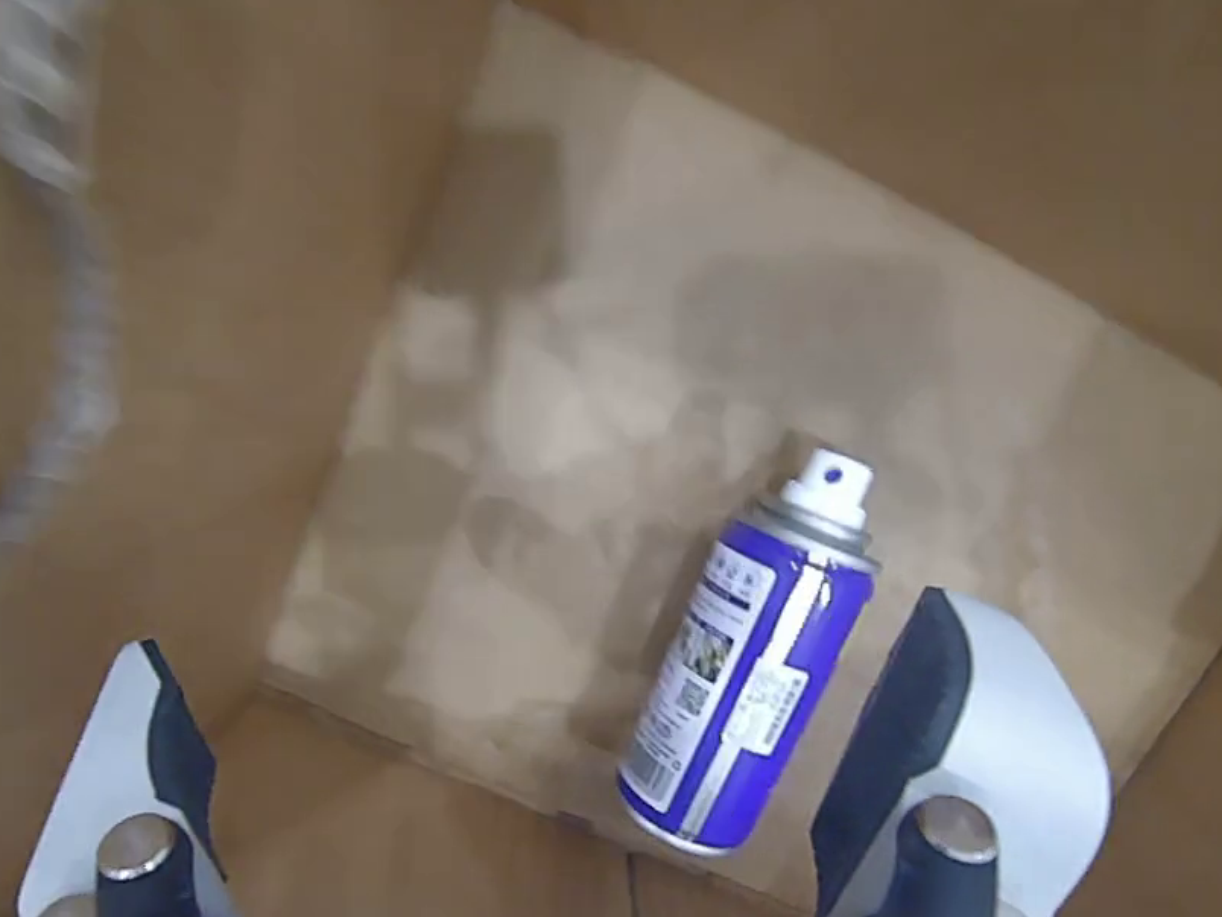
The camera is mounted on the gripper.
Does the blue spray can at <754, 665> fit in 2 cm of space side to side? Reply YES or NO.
NO

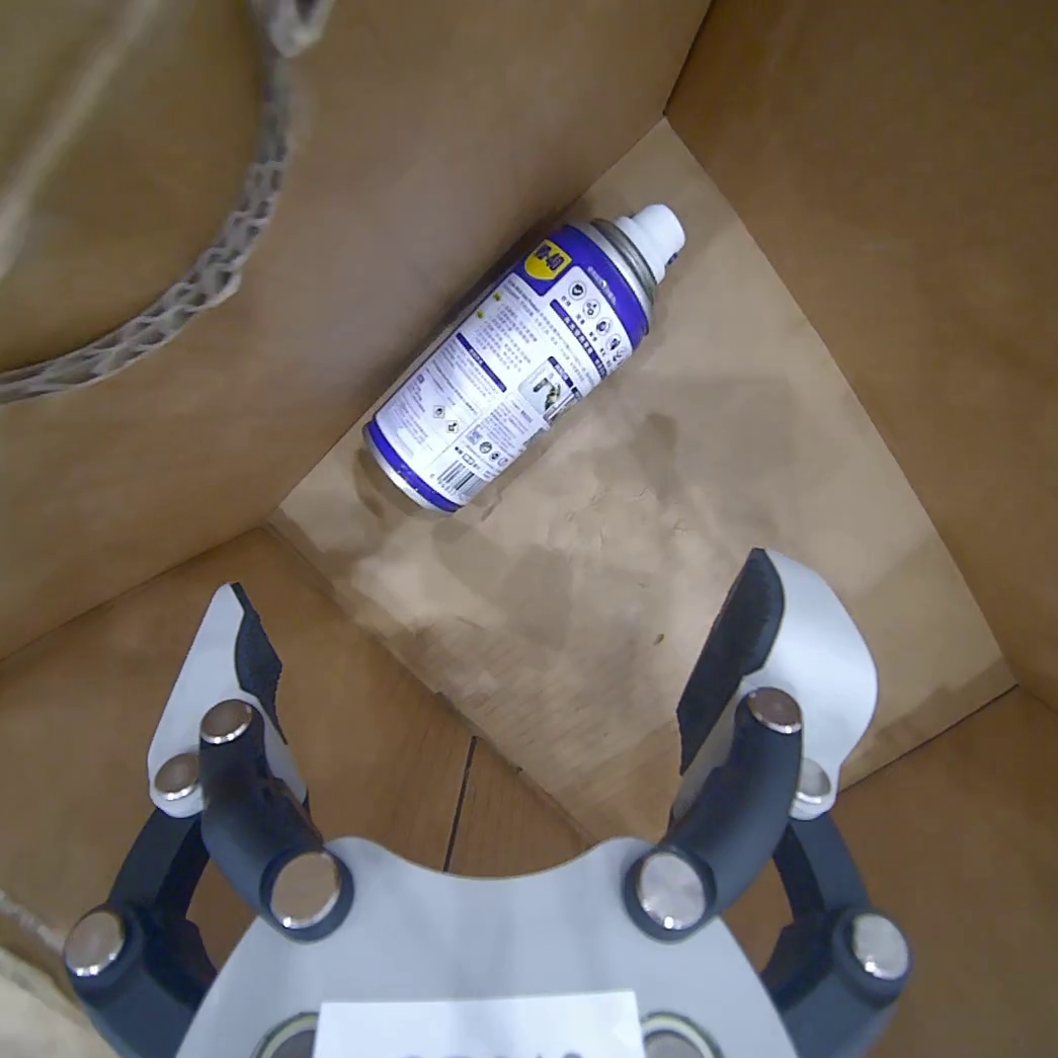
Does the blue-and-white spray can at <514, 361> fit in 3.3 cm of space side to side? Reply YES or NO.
NO

